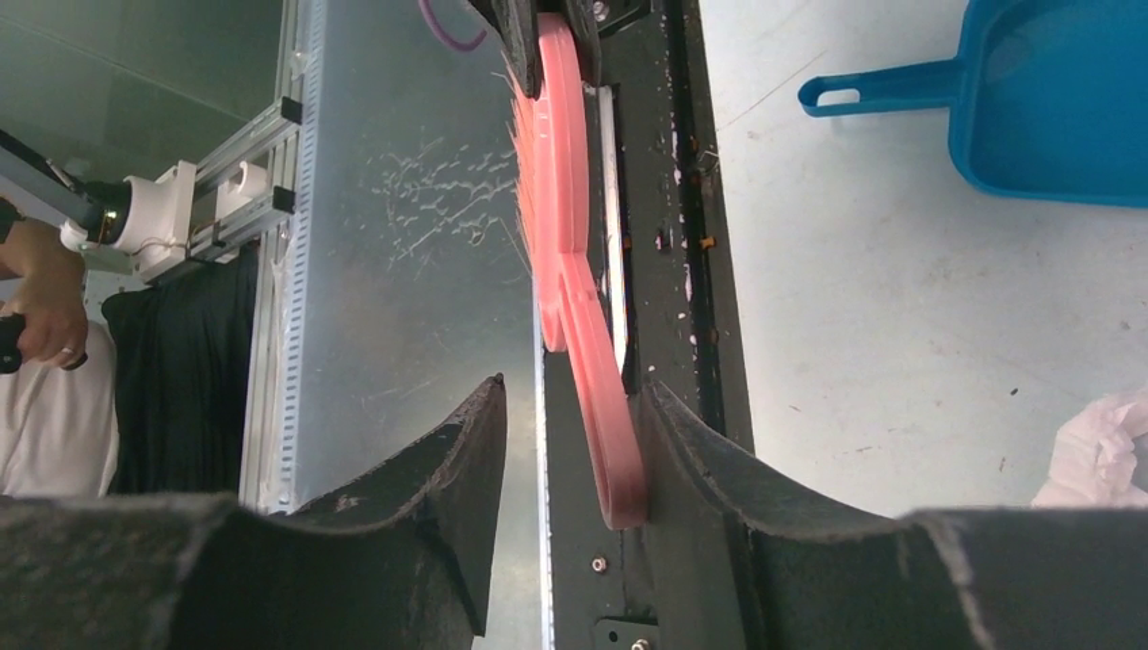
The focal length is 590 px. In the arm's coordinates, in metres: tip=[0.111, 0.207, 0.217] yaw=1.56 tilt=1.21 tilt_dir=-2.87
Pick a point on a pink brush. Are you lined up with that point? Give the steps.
Pink brush: at (547, 118)
Spot straight below the gripper: (804, 427)
Error right in the picture ≈ -0.005 m
Error up in the picture ≈ 0.076 m
Picture right, in the arm's axes = (cos(yaw), sin(yaw)) = (cos(1.56), sin(1.56)) = (0.011, 1.000)
Picture up, in the arm's axes = (-sin(yaw), cos(yaw)) = (-1.000, 0.011)
Move = error right * picture right + error up * picture up = -0.005 * (0.011, 1.000) + 0.076 * (-1.000, 0.011) = (-0.076, -0.004) m
Target = tip + move = (0.111, 0.207) + (-0.076, -0.004) = (0.035, 0.203) m
Length of the move = sqrt((-0.076)^2 + (-0.004)^2) = 0.076 m
Lined up (within 0.02 m)? 0.076 >= 0.02, so no
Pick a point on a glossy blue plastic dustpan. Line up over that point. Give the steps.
Glossy blue plastic dustpan: at (1041, 84)
Spot straight below the gripper: (804, 427)
Error right in the picture ≈ 0.124 m
Error up in the picture ≈ 0.156 m
Picture right, in the arm's axes = (cos(yaw), sin(yaw)) = (cos(1.56), sin(1.56)) = (0.011, 1.000)
Picture up, in the arm's axes = (-sin(yaw), cos(yaw)) = (-1.000, 0.011)
Move = error right * picture right + error up * picture up = 0.124 * (0.011, 1.000) + 0.156 * (-1.000, 0.011) = (-0.155, 0.126) m
Target = tip + move = (0.111, 0.207) + (-0.155, 0.126) = (-0.044, 0.333) m
Length of the move = sqrt((-0.155)^2 + 0.126^2) = 0.200 m
Lined up to begin with (within 0.02 m)? 0.200 >= 0.02, so no
